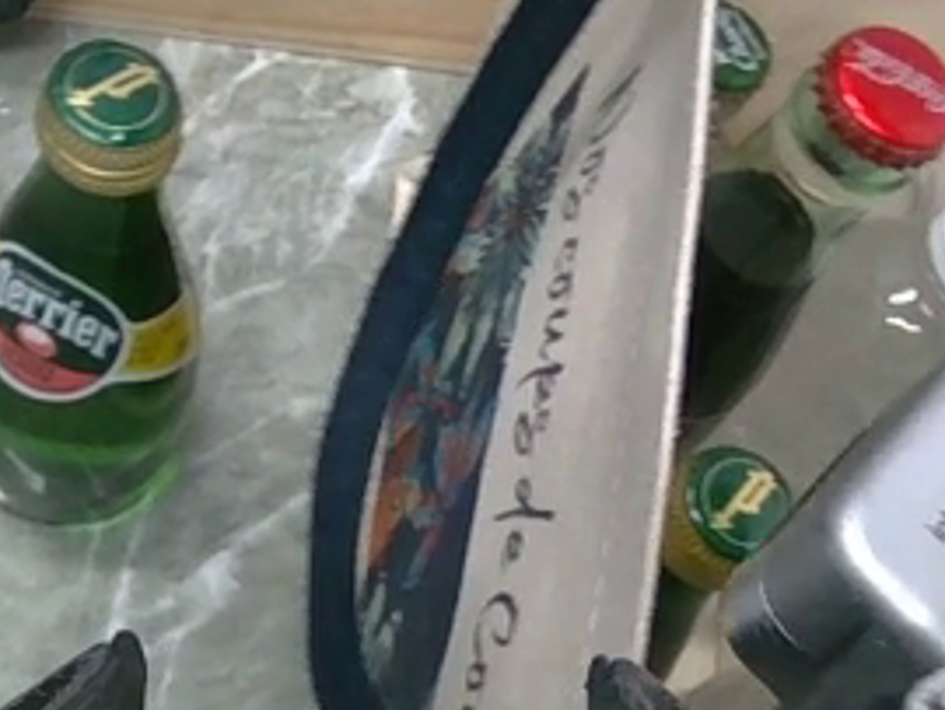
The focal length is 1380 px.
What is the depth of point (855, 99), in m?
0.242
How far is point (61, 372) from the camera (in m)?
0.325
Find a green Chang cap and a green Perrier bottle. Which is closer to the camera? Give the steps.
Green Chang cap: pixel (110, 117), depth ≈ 26.2 cm
Green Perrier bottle: pixel (68, 344), depth ≈ 31.7 cm
Compare the depths: 26.2 < 31.7
Answer: green Chang cap
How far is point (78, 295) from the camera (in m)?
0.304
